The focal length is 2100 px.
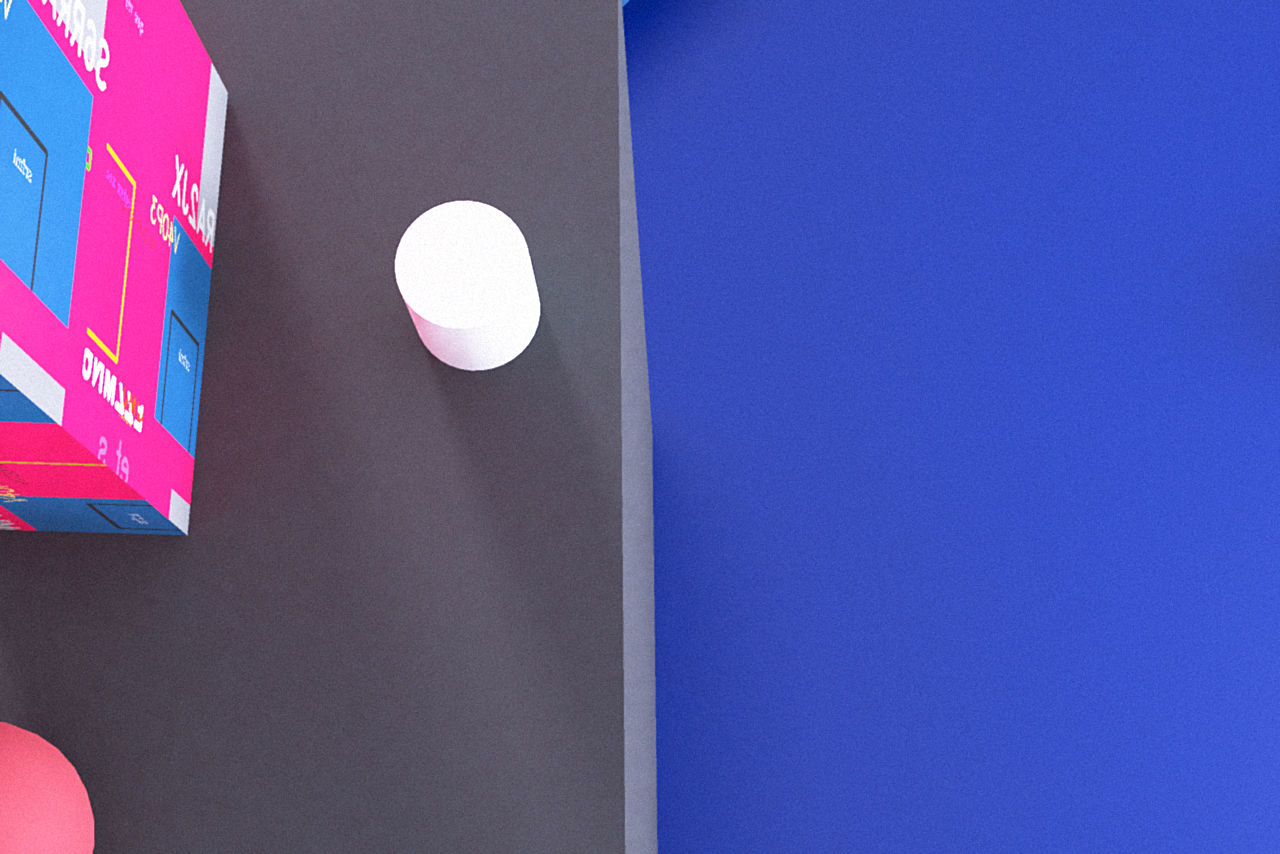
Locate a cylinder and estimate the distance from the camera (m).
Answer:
[468, 284], 0.369 m

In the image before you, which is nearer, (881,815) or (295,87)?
(295,87)

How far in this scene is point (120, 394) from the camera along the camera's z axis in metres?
0.339

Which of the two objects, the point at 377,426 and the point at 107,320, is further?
the point at 377,426

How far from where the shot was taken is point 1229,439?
78.6 cm

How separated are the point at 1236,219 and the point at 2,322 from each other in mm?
617

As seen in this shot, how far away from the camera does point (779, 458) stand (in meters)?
0.788

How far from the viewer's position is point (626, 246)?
447 mm

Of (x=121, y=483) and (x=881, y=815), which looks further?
(x=881, y=815)

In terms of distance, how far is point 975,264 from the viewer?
2.643ft

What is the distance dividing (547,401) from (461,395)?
16 mm

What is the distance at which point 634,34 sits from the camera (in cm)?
83.3

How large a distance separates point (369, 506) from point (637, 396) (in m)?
0.158

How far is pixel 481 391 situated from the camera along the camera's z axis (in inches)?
15.43

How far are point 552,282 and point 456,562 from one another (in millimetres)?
56

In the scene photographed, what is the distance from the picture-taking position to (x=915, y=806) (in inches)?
29.72

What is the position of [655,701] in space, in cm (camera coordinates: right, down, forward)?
(0.6, 10.0, 76.5)

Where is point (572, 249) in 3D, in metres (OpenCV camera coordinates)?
(-0.013, -0.034, 0.399)
